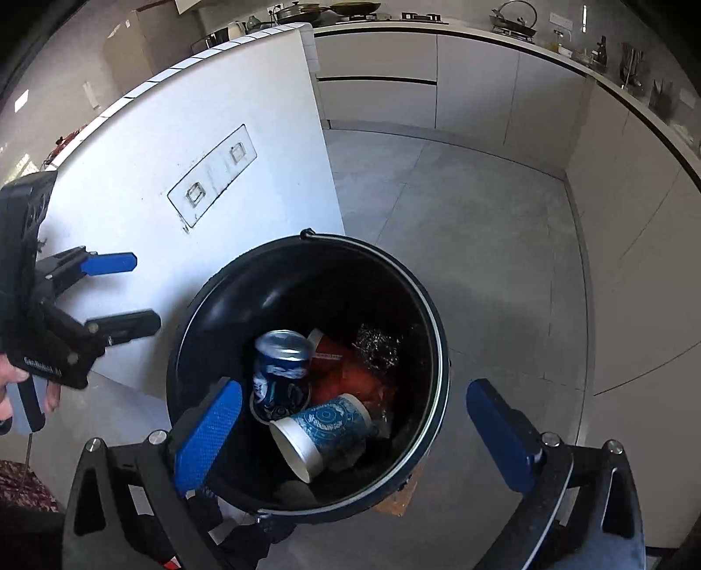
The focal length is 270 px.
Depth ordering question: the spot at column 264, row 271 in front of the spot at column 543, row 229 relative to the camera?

Yes.

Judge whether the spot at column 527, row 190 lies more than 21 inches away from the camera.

Yes.

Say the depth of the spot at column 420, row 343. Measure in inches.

The spot at column 420, row 343 sits about 8.2 inches away.

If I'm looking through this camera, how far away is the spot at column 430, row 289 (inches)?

The camera is 37.7 inches from the spot at column 430, row 289.

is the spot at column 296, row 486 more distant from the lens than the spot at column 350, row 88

No.

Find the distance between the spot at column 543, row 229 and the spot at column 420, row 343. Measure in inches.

About 49.3 inches, straight-line.

